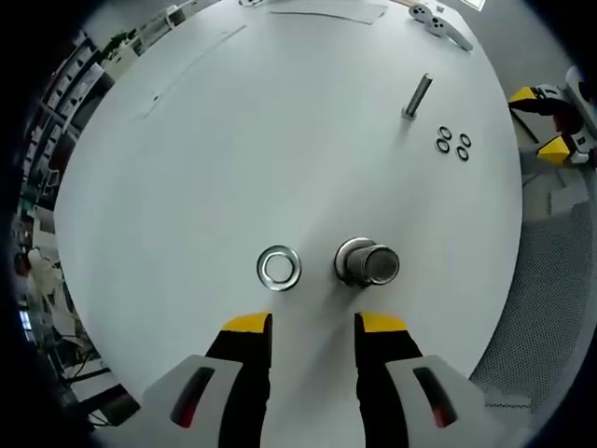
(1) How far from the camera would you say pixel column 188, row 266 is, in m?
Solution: ~0.161 metres
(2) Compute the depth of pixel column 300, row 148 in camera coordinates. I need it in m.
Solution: ~0.174 metres
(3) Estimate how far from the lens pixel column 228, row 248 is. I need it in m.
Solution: ~0.162 metres
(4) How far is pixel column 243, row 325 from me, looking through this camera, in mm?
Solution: ~88 millimetres
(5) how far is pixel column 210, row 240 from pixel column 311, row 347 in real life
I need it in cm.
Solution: ~13.0 centimetres
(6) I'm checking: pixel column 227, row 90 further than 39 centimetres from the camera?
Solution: no
